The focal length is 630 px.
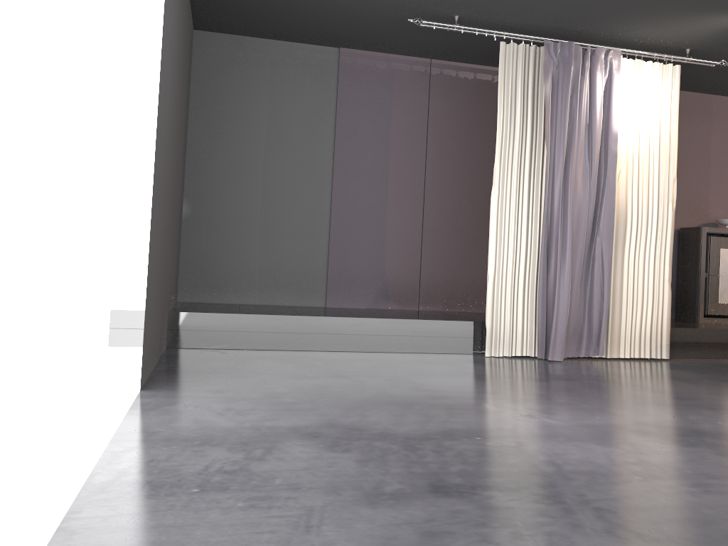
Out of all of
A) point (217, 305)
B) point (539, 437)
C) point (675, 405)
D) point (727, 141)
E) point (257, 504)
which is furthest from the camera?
point (727, 141)

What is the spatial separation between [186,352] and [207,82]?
280 cm

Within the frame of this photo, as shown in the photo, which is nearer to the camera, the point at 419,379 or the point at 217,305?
the point at 419,379

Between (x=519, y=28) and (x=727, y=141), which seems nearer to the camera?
(x=519, y=28)

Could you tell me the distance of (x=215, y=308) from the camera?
221 inches

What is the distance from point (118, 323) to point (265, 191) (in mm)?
2006

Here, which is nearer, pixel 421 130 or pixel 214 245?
pixel 214 245

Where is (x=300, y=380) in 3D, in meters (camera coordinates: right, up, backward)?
(-0.41, -0.90, -4.10)

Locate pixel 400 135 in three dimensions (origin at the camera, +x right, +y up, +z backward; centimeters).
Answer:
(39, 113, -668)

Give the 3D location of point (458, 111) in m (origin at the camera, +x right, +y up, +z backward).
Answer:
(1.02, 1.42, -6.82)

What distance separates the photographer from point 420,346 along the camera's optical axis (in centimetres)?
563

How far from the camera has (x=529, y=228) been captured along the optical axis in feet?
18.8

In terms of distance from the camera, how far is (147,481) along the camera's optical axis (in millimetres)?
2177

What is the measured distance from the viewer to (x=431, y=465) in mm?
2515

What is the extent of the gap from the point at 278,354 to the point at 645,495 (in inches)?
131

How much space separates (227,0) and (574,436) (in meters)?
4.48

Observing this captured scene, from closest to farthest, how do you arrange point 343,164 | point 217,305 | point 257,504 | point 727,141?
point 257,504 → point 217,305 → point 343,164 → point 727,141

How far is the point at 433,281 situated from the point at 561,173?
1.83 metres

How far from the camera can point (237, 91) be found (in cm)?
634

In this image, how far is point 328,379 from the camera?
4.19m

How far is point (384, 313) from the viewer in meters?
6.05

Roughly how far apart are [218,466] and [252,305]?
3902mm

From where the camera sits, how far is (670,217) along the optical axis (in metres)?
6.05
